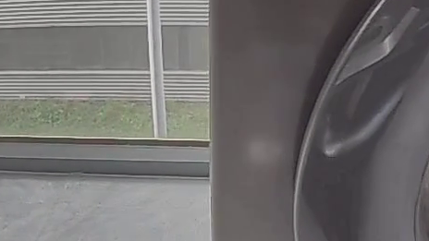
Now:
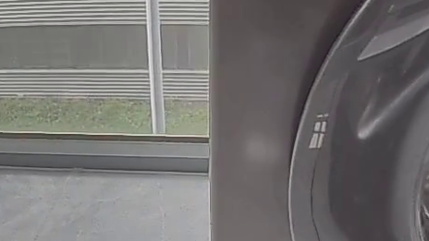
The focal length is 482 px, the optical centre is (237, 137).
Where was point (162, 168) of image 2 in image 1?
[163, 172]
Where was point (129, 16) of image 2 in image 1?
[131, 18]
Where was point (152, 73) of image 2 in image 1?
[153, 75]
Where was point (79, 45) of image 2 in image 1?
[80, 48]
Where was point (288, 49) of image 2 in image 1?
[290, 53]
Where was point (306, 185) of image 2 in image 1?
[312, 189]
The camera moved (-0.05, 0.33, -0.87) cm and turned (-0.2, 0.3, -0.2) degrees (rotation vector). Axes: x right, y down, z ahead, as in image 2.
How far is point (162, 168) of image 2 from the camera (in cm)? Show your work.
Match in image 1: (163, 172)
Lens distortion: small
With the camera's turn undone = (163, 172) rotated by (0.2, -0.3, 0.2) degrees = (160, 170)
Disparity in x = 160 − 162 = -2 px, too small to triangulate
Depth by eye ≈ 116.3 cm
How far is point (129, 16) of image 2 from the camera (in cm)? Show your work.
Match in image 1: (131, 18)
Lens distortion: small
With the camera's turn undone = (131, 18) rotated by (0.2, -0.3, 0.2) degrees = (129, 16)
Disparity in x = 129 − 129 = 0 px, too small to triangulate
Depth by eye ≈ 105.5 cm
